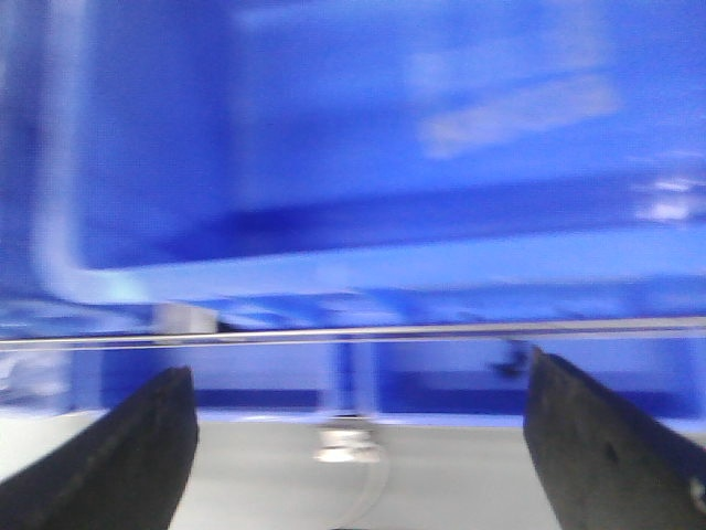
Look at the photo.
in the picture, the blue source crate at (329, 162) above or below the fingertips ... above
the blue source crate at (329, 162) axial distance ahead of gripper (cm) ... 31.6
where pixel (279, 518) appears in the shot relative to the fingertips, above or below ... below
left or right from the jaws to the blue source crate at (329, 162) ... left
